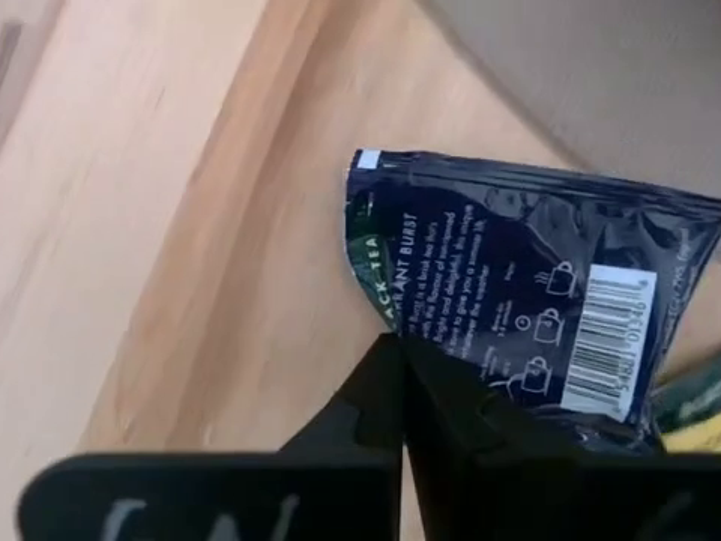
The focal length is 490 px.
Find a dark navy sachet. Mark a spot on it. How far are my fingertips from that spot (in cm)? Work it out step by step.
Where the fingertips would meet: at (403, 360), depth ≈ 11.0 cm
Dark navy sachet: at (535, 307), depth ≈ 9.5 cm
Ahead = object depth − fingertip depth = 9.5 − 11.0 = -1.5 cm
Right of the fingertips ≈ 2.5 cm
Down from the fingertips ≈ -1.3 cm
Straight-line distance = √(ahead² + right² + down²) = √((-1.5)² + 2.5² + (-1.3)²) = 3.2 cm
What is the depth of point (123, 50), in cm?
10.5
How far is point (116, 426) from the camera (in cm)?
10.9
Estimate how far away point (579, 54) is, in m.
0.10
